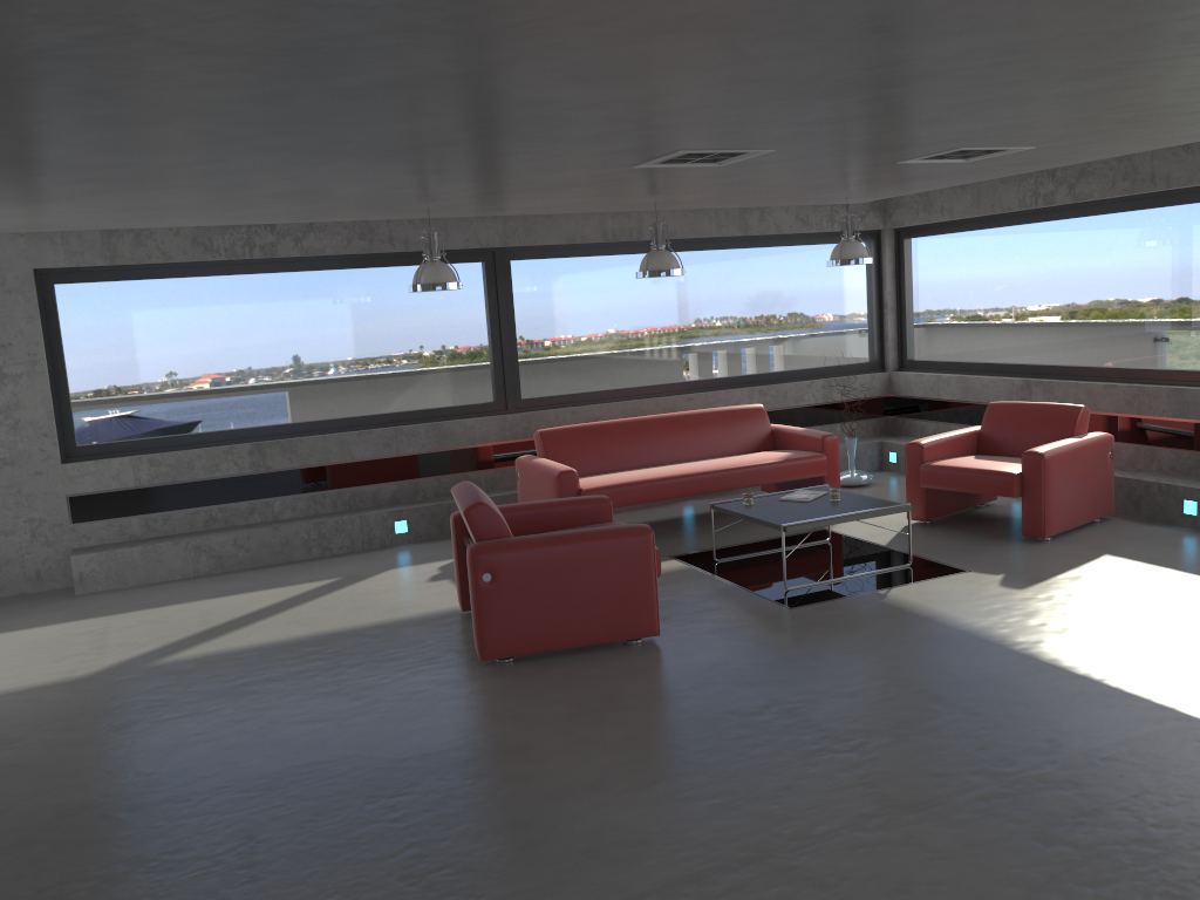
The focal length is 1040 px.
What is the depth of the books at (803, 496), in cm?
752.6
